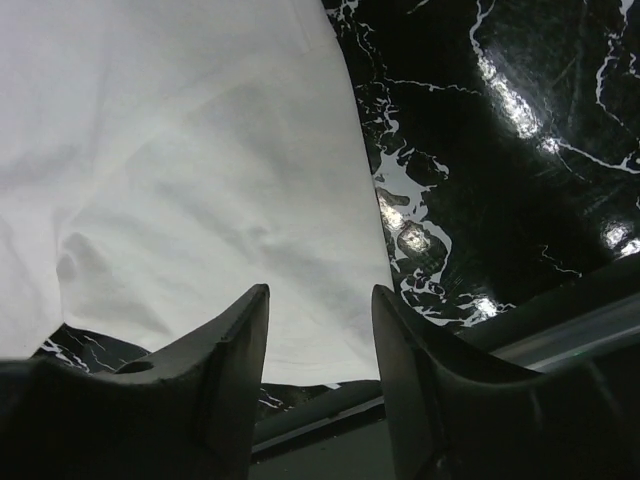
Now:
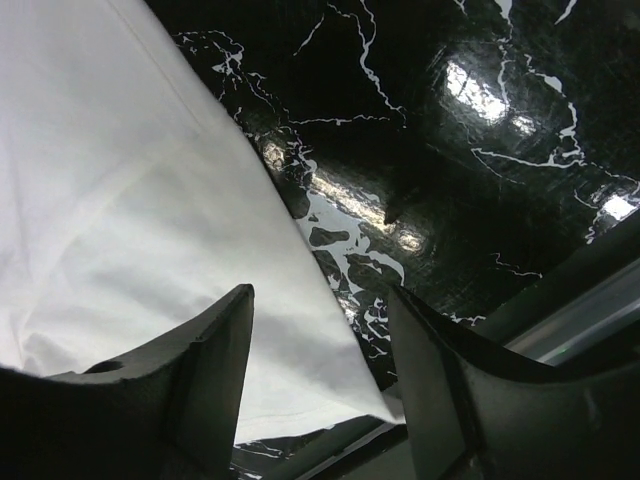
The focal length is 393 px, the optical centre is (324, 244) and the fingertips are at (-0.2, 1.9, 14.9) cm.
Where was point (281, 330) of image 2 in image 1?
[324, 273]
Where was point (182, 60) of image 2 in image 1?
out of view
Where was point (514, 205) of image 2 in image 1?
[574, 201]
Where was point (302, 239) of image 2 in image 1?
[373, 188]
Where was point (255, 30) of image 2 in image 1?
out of view
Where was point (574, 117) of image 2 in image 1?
out of view
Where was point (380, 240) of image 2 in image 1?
[437, 212]
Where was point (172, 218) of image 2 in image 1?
[250, 139]
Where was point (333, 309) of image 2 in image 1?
[381, 264]
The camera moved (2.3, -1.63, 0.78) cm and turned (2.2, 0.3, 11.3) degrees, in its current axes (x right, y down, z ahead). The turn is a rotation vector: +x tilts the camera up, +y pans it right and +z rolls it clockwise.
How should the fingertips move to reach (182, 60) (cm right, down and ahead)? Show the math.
In image 1: out of view, so can't triangulate
Depth ≈ 13.8 cm
Right of the camera = (x − centre x) × depth / focal length = (182 − 324) × 13.8 / 393 = -5.0 cm
Down from the camera = (y − centre y) × depth / focal length = (60 − 244) × 13.8 / 393 = -6.5 cm
From the fingertips = (right, down, depth) − fingertips = (-5.0, -6.5, 13.8) − (-0.2, 1.9, 14.9) = (-4.8, -8.4, -1.1) cm
Would closing now pinch that exact spot? no
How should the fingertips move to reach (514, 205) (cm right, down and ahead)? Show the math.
In image 1: (574, 201)
Lens distortion: small
Corrected for the turn = (574, 201) rotated by (-2.2, -0.3, -11.3) degrees = (558, 169)
Shift in x = 558 − 514 = 44 px
Pixels from centre = 558 − 324 = 234 px
Depth = (focal length × move right − pixels from centre × move ahead) / shift = (393 × 2.3 − 234 × 0.78) / 44 = (903.9 − 182.52) / 44 = 721.38 / 44 = 16.4 cm
Right of the camera = (x − centre x) × depth / focal length = (514 − 324) × 16.4 / 393 = 7.9 cm
Down from the camera = (y − centre y) × depth / focal length = (205 − 244) × 16.4 / 393 = -1.6 cm
From the fingertips = (right, down, depth) − fingertips = (7.9, -1.6, 16.4) − (-0.2, 1.9, 14.9) = (8.1, -3.5, 1.5) cm
Would closing now pinch that exact spot? no
